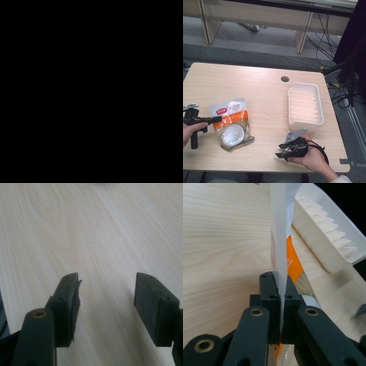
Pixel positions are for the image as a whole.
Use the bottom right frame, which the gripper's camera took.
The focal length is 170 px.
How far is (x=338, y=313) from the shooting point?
12.27 inches

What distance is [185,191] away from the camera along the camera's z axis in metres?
0.23

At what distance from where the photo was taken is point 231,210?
0.28 metres

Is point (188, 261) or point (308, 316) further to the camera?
point (188, 261)

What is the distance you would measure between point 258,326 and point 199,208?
22.5 centimetres

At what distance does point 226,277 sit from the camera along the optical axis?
0.610 feet

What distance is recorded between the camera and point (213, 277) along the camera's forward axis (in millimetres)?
174

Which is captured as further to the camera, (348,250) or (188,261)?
(348,250)

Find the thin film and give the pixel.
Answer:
(281, 240)

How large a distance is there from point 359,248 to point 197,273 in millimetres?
380

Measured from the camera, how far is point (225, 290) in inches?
6.88

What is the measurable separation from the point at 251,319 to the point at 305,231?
363 millimetres

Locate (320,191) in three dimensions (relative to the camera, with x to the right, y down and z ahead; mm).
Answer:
(130, -235, 480)

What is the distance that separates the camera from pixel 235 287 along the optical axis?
0.612ft

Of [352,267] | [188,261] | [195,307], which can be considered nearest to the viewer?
[195,307]

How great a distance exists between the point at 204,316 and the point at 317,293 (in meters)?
0.21

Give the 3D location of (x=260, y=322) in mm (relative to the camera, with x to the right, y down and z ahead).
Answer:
(-6, 19, 64)

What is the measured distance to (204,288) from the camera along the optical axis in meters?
0.16
